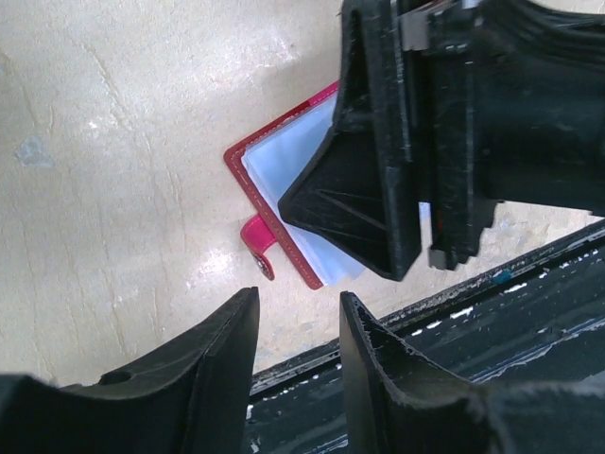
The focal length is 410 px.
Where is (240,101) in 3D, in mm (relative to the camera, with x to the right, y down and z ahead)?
(-34, -70, 229)

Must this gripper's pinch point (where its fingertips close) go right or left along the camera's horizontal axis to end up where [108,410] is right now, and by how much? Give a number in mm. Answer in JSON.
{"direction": "left", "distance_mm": 19}

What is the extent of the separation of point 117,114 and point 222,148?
57 mm

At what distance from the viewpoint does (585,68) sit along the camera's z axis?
10.3 cm

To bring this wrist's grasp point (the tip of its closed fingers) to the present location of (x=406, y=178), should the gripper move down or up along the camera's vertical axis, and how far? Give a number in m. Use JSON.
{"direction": "up", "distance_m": 0.042}

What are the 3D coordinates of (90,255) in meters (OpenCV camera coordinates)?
(-0.122, 0.017, 0.238)

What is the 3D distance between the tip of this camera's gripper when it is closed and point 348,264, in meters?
0.122

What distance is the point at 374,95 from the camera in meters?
0.119

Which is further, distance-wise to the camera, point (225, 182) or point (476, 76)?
point (225, 182)

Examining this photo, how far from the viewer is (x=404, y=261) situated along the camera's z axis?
151 mm

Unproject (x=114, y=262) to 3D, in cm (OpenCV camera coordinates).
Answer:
(-10.9, 2.1, 24.1)

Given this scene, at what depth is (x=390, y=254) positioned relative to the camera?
0.152 m

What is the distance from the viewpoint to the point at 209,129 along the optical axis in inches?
9.04

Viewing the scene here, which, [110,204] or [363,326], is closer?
[363,326]

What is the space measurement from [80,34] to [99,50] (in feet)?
0.035

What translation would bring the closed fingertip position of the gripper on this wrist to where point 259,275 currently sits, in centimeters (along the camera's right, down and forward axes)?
(-2.6, 0.5, 11.1)

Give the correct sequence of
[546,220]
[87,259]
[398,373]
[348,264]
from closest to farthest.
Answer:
1. [398,373]
2. [87,259]
3. [348,264]
4. [546,220]

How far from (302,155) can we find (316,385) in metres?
0.163

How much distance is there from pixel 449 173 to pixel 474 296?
201 mm

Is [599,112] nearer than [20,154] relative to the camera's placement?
Yes

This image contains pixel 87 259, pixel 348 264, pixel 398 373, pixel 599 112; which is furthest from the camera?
pixel 348 264

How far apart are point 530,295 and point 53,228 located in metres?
0.324

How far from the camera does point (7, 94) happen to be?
20.9cm

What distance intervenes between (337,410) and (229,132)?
20.9 cm

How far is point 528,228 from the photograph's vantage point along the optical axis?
0.942 ft

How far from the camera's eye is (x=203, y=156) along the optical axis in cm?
23.3

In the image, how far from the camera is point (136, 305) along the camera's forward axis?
251 millimetres
